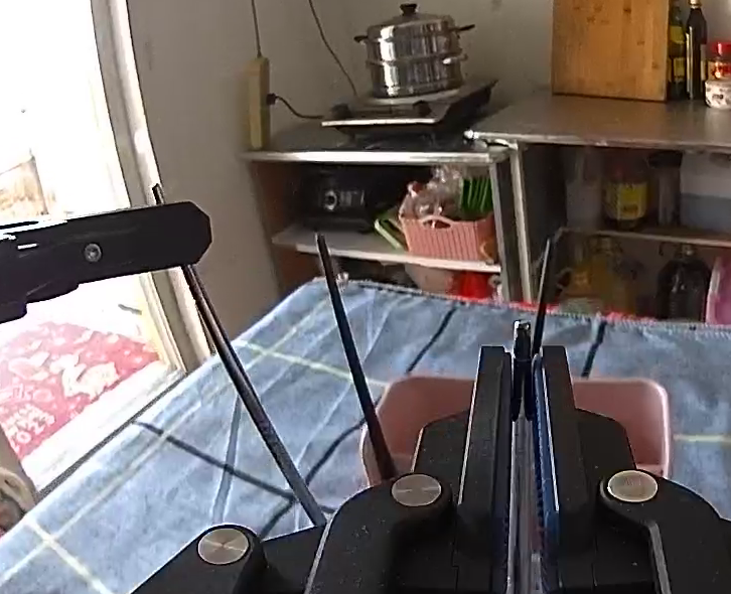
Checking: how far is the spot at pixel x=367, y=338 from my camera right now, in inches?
About 25.2 inches from the camera.
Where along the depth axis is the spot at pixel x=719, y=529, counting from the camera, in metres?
Close to 0.064 metres.
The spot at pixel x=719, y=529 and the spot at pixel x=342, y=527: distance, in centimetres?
Best guess: 4.7 centimetres.
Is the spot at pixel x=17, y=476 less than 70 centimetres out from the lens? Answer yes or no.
No.
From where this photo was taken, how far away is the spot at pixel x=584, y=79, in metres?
I'd say 1.406 metres.
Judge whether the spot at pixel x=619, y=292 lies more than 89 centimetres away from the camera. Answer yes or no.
Yes.
